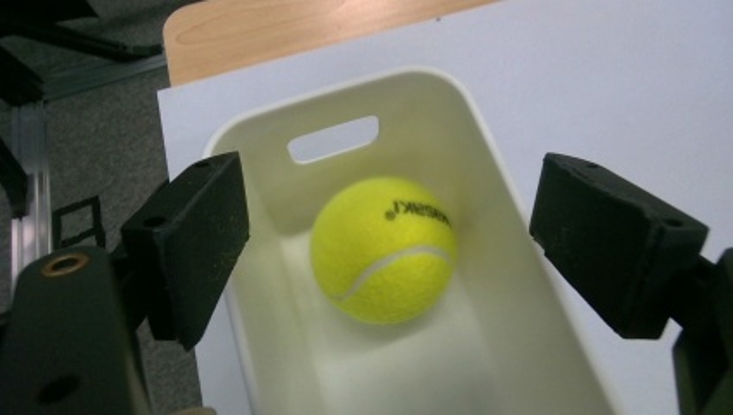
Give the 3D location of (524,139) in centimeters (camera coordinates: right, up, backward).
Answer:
(10.0, 4.2, -23.4)

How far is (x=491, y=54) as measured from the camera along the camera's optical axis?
0.843 feet

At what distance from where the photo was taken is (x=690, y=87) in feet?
0.80

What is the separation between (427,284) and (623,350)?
0.12 meters

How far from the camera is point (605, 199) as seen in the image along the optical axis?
0.08 m

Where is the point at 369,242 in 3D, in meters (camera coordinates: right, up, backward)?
(0.002, -0.014, -0.147)

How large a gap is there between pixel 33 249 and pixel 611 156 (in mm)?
1209

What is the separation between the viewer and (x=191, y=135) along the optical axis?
0.809ft

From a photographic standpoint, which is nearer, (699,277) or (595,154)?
(699,277)

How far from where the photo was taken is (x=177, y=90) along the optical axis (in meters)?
0.26

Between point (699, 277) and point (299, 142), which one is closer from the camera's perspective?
point (699, 277)

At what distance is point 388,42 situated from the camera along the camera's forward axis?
0.26 meters

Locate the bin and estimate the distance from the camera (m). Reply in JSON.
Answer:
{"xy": [484, 147], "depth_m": 0.130}

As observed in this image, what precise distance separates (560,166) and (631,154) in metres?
0.18

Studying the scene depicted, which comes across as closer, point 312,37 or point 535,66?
point 535,66

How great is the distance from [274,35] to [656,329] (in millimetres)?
308

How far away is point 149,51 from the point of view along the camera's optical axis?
1.10 metres

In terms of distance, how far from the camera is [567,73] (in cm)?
24.9
